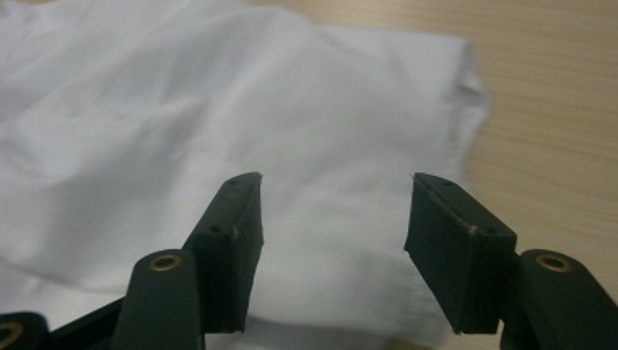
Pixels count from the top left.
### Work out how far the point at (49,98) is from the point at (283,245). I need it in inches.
6.8 in.

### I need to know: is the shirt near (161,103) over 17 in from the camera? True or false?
False.

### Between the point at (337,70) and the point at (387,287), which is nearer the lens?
The point at (387,287).

